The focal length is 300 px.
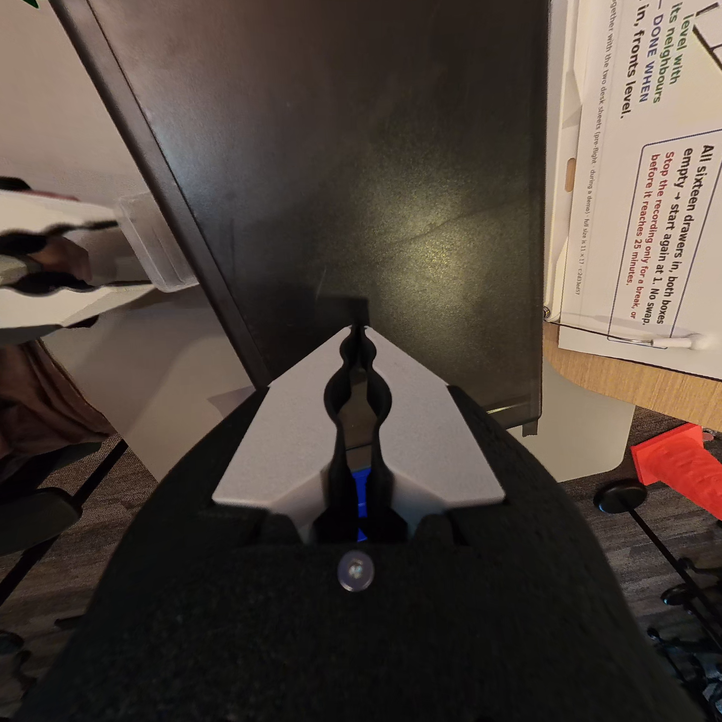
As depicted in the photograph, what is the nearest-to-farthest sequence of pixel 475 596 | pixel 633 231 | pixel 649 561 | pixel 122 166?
1. pixel 475 596
2. pixel 633 231
3. pixel 122 166
4. pixel 649 561

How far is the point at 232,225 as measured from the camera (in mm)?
127

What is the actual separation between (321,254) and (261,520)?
10.9 centimetres

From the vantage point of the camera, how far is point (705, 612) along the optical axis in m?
2.236

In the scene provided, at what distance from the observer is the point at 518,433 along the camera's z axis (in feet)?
1.596

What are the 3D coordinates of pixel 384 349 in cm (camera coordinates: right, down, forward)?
(0.9, -0.4, 11.4)

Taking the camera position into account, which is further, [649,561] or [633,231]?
[649,561]

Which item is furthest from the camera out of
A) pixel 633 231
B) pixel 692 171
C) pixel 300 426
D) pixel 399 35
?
pixel 633 231

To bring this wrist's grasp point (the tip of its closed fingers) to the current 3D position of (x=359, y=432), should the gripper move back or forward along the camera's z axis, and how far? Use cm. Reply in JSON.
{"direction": "forward", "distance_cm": 3.2}

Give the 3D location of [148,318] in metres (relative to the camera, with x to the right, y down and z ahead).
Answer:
(-0.250, -0.050, 0.356)

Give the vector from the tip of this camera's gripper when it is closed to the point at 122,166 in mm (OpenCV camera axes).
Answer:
(-226, -169, 135)

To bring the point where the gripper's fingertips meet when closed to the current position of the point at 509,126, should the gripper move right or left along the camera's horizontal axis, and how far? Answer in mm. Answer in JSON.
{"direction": "right", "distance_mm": 60}

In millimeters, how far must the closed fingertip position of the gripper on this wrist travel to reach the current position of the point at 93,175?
331

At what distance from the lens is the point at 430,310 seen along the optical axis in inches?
5.97

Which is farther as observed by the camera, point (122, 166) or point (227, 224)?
point (122, 166)

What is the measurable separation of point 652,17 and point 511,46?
4.54 inches

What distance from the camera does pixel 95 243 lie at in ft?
1.032

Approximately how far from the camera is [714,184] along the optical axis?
0.528ft

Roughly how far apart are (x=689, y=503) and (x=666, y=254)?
7.778ft

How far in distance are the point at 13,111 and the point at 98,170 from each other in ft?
0.227

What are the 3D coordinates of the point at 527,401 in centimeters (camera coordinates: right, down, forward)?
(10.2, 2.5, 18.5)

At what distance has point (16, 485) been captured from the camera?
476 mm

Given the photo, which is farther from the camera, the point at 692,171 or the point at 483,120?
the point at 692,171

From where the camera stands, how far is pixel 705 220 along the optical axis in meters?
0.169

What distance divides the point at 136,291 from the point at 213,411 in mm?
251

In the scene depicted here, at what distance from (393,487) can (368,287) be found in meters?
0.098

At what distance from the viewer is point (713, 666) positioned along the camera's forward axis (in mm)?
2733
